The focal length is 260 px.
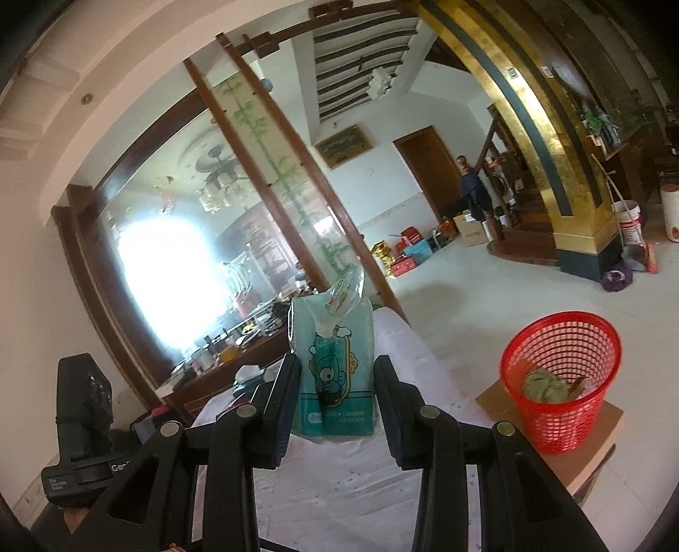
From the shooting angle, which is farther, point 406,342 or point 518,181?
point 518,181

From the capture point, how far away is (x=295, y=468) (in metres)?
0.42

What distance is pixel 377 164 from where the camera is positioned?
4.36m

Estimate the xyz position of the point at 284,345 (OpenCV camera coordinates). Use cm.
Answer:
(-23.4, 24.3, 119.2)

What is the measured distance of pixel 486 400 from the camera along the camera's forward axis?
0.48 m

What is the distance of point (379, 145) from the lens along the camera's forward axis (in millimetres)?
4266

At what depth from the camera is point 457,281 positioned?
106.70 inches

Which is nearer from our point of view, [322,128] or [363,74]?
[363,74]

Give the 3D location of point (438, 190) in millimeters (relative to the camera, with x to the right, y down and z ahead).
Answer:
(2008, -1987, 4465)

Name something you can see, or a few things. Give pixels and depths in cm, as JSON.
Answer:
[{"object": "greenish wad", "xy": [545, 384], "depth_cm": 30.5}, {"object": "cloth", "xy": [352, 480], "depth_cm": 33.2}]

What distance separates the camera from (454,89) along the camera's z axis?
11.789 feet

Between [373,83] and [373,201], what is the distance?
2228 millimetres

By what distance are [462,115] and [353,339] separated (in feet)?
19.92

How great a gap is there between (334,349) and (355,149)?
4.97m

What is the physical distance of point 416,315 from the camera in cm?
256.0

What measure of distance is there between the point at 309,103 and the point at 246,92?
7.538 ft

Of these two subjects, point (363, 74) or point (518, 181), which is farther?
point (363, 74)

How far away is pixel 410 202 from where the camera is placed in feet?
14.80
